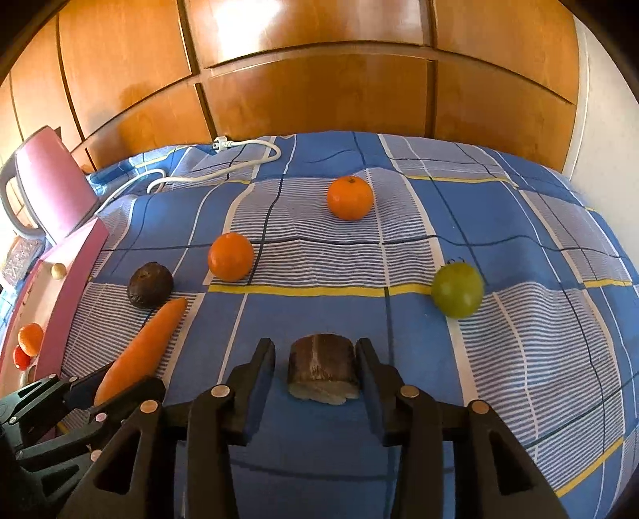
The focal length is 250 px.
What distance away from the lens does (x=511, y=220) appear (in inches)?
6.93

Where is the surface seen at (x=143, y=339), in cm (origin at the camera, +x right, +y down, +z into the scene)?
(-10.5, 3.8, 12.1)

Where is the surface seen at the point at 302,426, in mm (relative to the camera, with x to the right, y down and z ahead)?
(-5, 71, 103)

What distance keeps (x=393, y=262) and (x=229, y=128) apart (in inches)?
15.37

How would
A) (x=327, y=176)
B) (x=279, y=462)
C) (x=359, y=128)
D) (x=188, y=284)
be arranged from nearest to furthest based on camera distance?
(x=279, y=462), (x=188, y=284), (x=327, y=176), (x=359, y=128)

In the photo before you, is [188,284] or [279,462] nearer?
[279,462]

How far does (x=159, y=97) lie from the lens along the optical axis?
0.302 metres

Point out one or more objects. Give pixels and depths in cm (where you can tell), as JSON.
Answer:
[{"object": "brown cut chunk", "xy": [322, 369], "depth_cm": 9.6}, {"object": "bedspread", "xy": [399, 339], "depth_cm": 12.8}, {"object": "pink upright lid", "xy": [52, 184]}, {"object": "green tomato", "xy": [457, 290], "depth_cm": 11.9}]

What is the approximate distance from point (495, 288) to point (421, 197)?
0.381 feet

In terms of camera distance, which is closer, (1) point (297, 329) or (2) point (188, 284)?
(1) point (297, 329)

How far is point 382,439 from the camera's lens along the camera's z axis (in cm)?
6.4

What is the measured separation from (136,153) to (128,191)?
0.457 feet

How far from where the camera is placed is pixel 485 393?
3.69 inches

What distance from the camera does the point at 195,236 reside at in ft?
0.689

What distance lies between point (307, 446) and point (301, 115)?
435 mm

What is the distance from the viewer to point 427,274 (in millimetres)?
155

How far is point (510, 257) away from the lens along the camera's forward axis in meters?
0.150

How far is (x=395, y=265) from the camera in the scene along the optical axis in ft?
0.540
